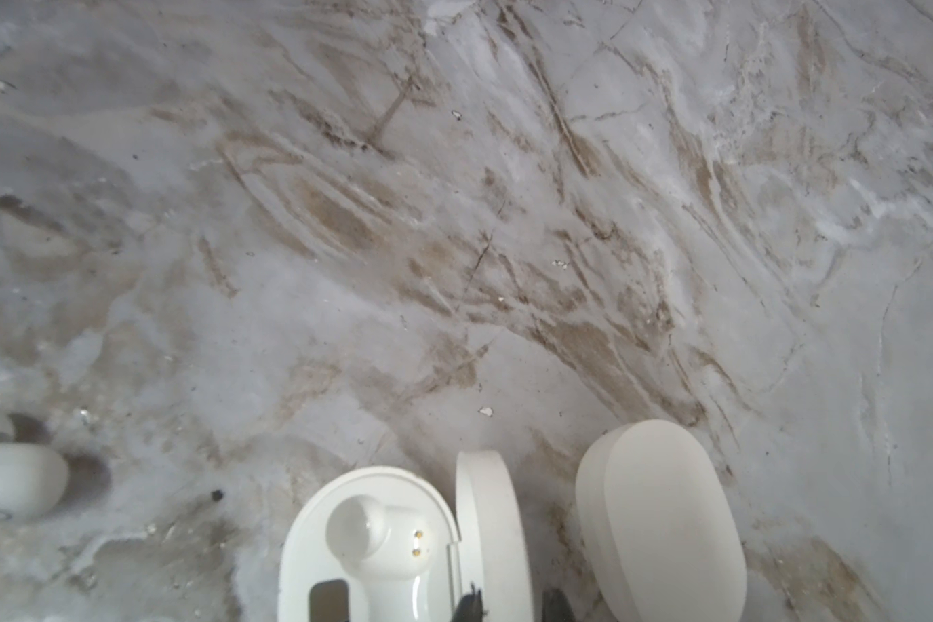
The separation between the fingertips and the white charging case near [377, 532] measures 35 mm.
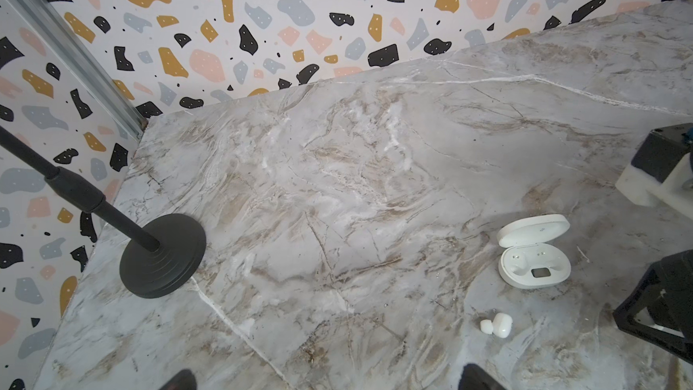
The separation between the fingertips and the white charging case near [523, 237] measures 257 mm.
